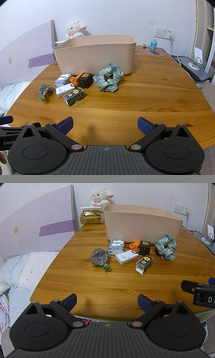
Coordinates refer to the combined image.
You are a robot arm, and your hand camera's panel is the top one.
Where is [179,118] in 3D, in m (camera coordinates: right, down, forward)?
(0.179, 0.059, 0.198)

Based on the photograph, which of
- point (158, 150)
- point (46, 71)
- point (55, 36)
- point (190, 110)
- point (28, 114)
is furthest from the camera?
point (55, 36)

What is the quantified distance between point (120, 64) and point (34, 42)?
0.850 metres

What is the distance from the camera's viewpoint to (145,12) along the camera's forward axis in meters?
0.490

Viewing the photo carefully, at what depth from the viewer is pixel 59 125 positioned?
0.095 metres

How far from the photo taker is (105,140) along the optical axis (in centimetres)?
18.1

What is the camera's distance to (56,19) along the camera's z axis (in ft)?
1.857

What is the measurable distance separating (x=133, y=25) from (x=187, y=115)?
2.179 ft

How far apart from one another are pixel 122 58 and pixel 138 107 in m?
0.158

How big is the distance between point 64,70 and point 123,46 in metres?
0.226

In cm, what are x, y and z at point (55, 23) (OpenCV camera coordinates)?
(-42.9, -58.3, 58.8)

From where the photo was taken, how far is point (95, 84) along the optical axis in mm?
317

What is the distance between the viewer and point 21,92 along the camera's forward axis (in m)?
0.769

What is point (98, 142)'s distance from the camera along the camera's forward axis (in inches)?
7.03

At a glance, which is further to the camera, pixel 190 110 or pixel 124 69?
pixel 124 69

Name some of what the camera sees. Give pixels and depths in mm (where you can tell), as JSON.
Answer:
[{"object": "green plaid scrunchie", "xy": [108, 78]}, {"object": "round wooden table", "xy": [147, 94], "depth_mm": 270}, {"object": "beige plastic bin", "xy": [96, 56], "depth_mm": 293}]

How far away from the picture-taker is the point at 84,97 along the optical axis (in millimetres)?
274

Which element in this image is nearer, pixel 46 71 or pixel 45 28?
pixel 46 71
